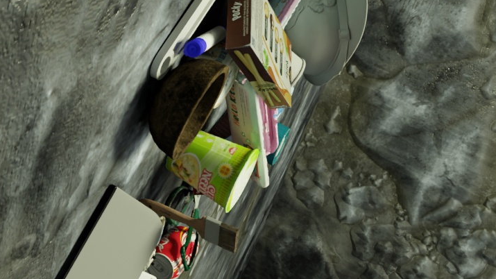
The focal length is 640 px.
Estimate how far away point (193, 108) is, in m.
0.690
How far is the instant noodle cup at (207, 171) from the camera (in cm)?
90.2
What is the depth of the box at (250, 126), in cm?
94.9
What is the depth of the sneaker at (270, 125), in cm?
113.1
